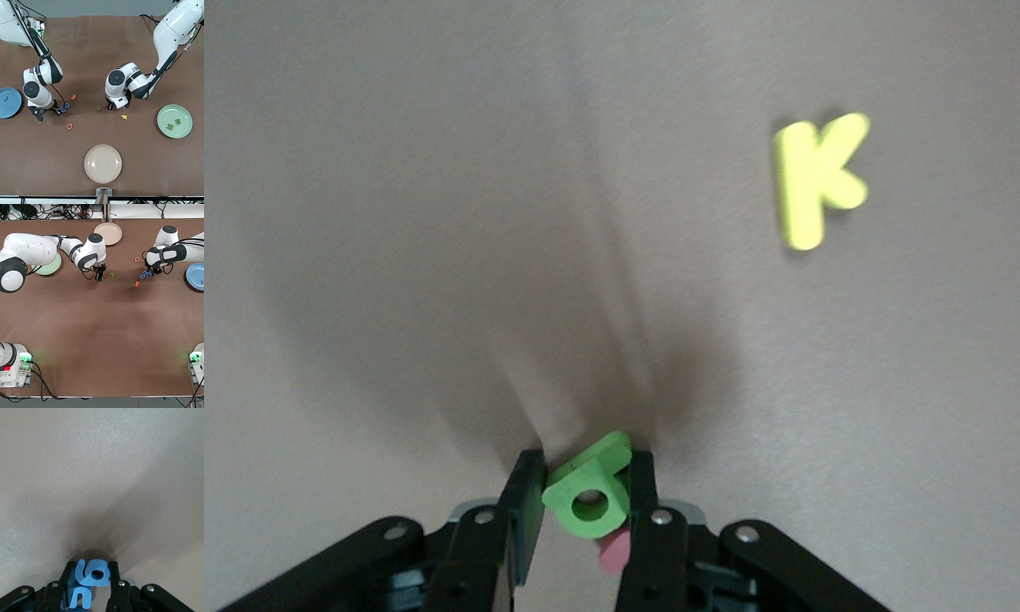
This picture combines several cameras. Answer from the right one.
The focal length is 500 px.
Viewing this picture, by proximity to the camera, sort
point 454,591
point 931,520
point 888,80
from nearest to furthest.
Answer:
point 454,591
point 888,80
point 931,520

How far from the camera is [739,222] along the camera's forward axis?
0.14 meters

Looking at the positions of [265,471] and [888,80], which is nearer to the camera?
[888,80]

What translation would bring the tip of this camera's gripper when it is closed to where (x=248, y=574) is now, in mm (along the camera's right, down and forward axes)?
(-115, 27, 3)

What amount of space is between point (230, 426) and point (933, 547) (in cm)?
22.9

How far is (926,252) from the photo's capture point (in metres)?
0.14

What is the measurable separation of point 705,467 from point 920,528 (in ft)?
0.23

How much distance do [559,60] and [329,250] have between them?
0.09m

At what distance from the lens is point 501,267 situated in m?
0.14

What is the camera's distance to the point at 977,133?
0.435 feet

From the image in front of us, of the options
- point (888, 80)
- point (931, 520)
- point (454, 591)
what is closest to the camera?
point (454, 591)

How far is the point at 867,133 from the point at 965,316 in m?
0.06

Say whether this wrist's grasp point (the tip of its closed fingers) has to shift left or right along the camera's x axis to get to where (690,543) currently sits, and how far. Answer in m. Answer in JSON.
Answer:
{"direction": "right", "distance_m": 0.028}

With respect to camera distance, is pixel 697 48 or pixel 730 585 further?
pixel 697 48

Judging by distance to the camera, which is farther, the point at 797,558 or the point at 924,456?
the point at 924,456

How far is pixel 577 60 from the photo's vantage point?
0.435 feet

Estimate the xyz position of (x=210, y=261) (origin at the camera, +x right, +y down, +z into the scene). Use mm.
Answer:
(-122, -15, 147)

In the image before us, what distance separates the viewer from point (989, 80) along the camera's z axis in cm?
13.0

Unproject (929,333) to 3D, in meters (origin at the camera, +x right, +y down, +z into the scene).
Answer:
(0.092, 0.006, 0.143)

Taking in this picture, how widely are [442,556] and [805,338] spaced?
0.11m

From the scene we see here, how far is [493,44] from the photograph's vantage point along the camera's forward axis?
13.2cm

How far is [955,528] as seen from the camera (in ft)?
0.51

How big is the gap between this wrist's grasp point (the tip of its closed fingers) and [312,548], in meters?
0.09

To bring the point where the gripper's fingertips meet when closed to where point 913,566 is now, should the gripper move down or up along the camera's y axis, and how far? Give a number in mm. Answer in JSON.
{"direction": "down", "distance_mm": 20}

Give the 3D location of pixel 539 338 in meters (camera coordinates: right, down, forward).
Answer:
(-0.023, 0.008, 0.148)

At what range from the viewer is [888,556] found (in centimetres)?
15.8
